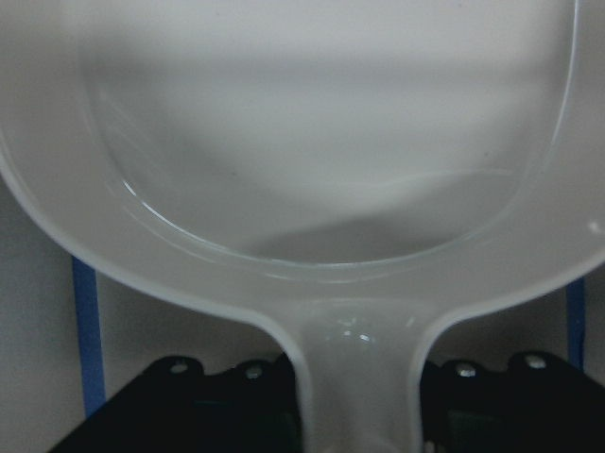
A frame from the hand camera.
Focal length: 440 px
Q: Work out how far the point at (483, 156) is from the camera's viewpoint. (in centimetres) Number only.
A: 18.3
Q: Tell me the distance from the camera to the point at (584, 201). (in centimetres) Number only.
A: 15.9
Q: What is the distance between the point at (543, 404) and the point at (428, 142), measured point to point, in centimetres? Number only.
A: 11.6
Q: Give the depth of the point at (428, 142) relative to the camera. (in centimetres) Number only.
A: 18.3
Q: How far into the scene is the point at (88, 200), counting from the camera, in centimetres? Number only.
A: 15.4
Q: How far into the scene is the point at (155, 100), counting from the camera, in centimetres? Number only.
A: 17.7
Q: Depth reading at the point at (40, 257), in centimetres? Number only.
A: 19.6
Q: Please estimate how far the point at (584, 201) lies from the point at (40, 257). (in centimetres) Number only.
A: 22.4
